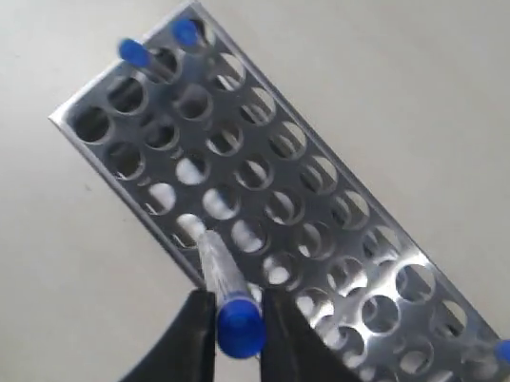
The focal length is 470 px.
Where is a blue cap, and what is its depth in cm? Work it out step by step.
Location: (240, 327)
Opposite edges: (241, 298), (241, 358)
Size in pixels = 358 − 298 = 60 px
Actual size ≈ 1.5 cm
Distance = focal length × actual size / size in pixels = 470 × 1.5 / 60 = 11.8 cm
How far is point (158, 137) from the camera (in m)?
0.269
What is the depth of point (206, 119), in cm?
26.9
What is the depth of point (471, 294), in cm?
34.9
